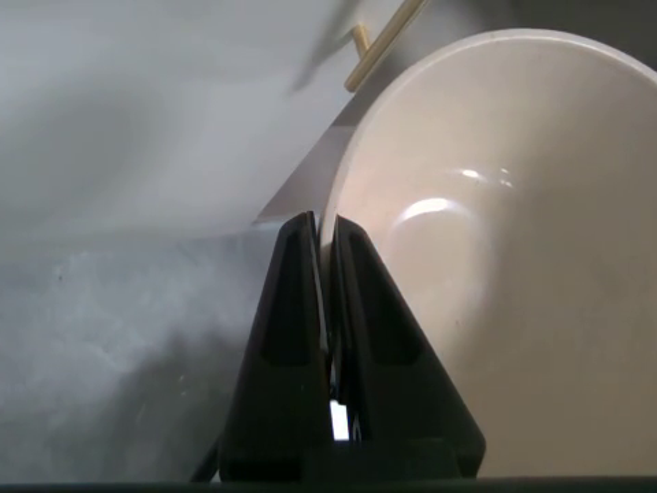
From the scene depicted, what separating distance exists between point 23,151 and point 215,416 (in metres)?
0.557

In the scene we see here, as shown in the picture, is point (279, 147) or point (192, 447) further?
point (192, 447)

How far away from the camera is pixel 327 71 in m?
0.344

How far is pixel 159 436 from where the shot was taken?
2.290ft

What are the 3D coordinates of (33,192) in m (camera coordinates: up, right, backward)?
(0.052, -0.280, -0.399)

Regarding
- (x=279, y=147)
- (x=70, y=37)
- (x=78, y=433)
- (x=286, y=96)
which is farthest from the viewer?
(x=78, y=433)

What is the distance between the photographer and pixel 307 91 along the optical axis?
364 mm

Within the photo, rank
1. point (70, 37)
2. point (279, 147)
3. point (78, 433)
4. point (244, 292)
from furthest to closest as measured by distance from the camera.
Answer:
point (244, 292) > point (78, 433) > point (279, 147) > point (70, 37)

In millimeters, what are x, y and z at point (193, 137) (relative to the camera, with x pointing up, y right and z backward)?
(95, -118, -383)

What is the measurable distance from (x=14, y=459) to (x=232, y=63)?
659mm

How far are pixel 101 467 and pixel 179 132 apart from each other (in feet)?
1.858

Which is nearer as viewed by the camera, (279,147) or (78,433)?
(279,147)

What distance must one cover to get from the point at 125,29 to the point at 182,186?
0.832 ft

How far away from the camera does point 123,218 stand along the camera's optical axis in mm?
536

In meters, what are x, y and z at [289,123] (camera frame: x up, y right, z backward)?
(0.113, -0.036, -0.411)

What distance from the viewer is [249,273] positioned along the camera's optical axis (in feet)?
2.760

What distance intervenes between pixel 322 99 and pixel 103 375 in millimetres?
573

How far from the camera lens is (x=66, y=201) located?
441mm

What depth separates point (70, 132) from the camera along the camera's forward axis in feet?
1.056

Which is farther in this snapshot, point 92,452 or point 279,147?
point 92,452

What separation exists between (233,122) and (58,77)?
0.144 metres

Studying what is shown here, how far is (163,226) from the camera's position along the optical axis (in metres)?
0.608

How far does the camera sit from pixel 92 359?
682 mm
